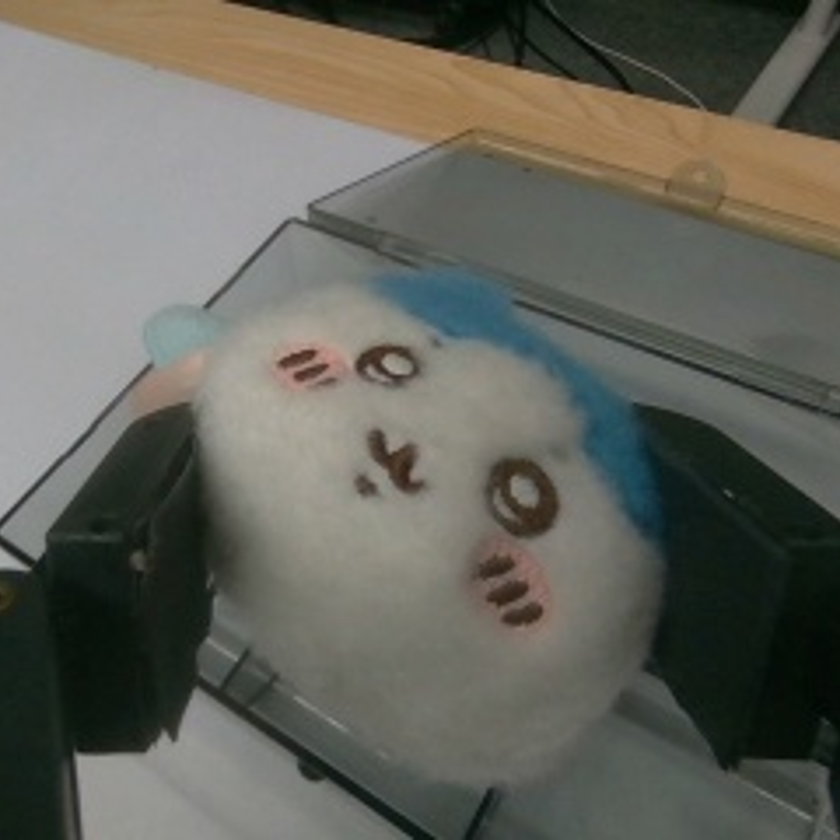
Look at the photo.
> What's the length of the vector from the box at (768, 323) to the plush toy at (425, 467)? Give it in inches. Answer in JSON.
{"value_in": 8.4}
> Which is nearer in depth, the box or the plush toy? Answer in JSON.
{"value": "plush toy"}
